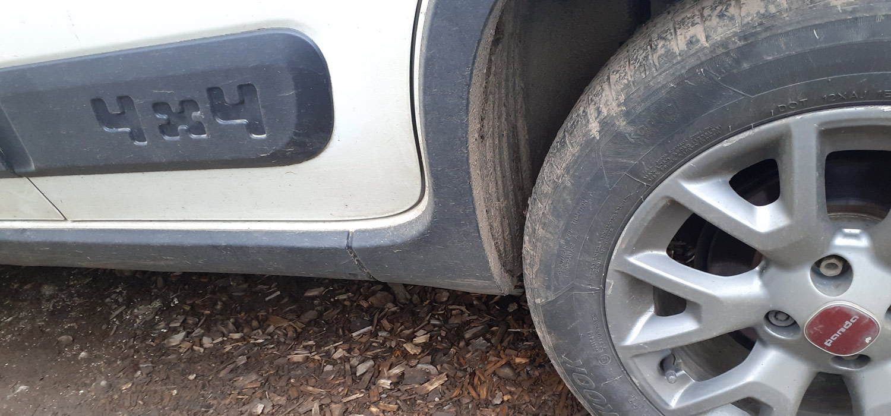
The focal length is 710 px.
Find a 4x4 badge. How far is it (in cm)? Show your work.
Pixel: (185, 116)
Edges: (97, 119), (261, 112)
Span in the image = sqrt((261 - 97)^2 + (119 - 112)^2) = 164 px
Actual span: about 16.4 cm
Distance = focal length * actual span / span in the image = 710 * 16.4 / 164 = 71.0 cm
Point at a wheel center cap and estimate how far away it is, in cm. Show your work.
Pixel: (842, 328)
Edges: (805, 328), (878, 330)
Span in the image = sqrt((878 - 805)^2 + (330 - 328)^2) = 73 px
Actual span: about 6.6 cm
Distance = focal length * actual span / span in the image = 710 * 6.6 / 73 = 64.2 cm
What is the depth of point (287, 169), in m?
0.742
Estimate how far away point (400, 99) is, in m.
0.671
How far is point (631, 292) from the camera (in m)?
0.706
